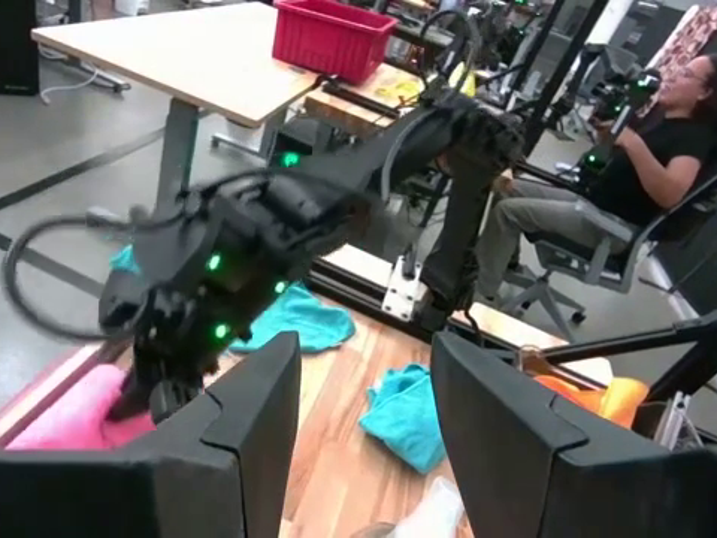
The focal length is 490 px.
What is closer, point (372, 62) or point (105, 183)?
point (372, 62)

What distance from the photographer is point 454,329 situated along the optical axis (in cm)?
82.8

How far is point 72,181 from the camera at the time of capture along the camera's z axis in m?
2.271

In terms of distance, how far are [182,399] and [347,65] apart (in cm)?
182.3

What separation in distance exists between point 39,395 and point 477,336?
2.082 feet

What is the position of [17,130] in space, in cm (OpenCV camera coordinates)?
(-181.0, -73.4, 243.8)

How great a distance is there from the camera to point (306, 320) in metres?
0.744

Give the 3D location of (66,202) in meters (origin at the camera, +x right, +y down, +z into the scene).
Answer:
(-1.336, -0.304, 2.122)

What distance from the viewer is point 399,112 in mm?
1837

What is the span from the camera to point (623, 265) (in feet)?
6.914

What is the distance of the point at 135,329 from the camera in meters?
0.343

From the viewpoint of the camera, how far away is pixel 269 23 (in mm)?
2431

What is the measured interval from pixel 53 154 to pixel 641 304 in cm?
354.5

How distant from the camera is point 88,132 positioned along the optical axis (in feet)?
8.768

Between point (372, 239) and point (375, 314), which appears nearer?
point (375, 314)

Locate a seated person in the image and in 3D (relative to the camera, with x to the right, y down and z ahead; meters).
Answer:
[660,127], at (1.156, -0.541, 1.920)

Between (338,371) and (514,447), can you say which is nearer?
(514,447)

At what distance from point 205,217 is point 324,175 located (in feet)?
0.380
